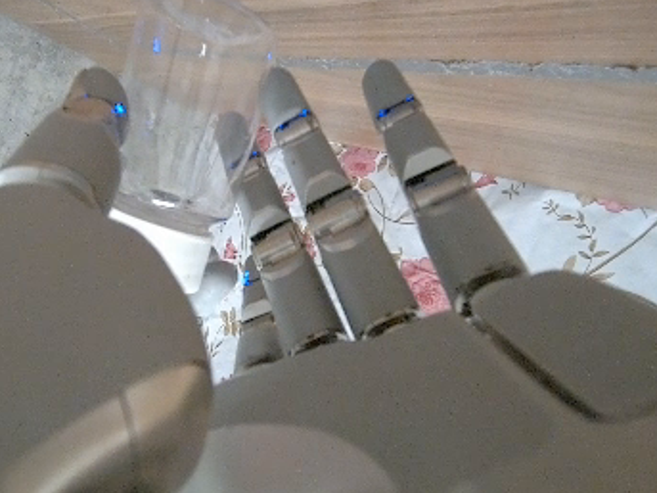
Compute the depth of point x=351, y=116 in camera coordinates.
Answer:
470 mm
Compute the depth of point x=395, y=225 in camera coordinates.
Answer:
587 mm
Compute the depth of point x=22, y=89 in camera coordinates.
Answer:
600 mm
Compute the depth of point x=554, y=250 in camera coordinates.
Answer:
493 mm
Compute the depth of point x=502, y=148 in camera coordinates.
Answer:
416 mm
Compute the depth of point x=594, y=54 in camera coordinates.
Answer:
228 mm
